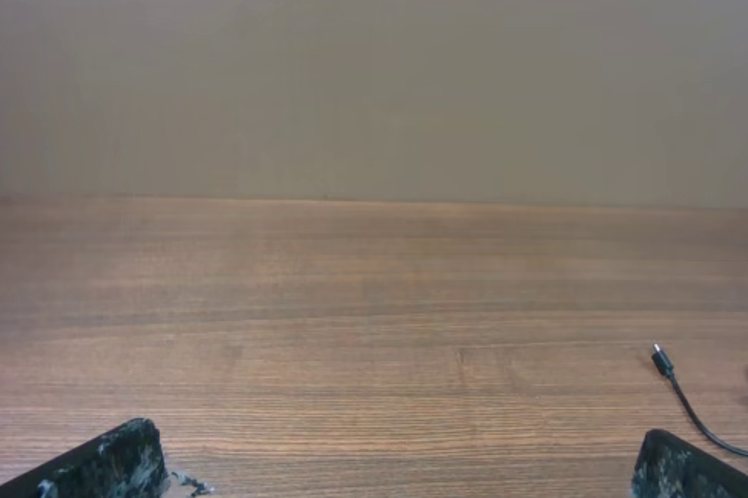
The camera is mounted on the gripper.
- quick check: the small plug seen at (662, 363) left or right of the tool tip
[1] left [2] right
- 2
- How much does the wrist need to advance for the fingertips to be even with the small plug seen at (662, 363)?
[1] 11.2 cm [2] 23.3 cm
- 2
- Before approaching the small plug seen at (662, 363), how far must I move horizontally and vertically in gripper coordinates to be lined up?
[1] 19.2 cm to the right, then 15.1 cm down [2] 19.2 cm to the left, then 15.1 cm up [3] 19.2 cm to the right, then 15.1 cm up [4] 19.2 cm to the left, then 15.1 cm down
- 1
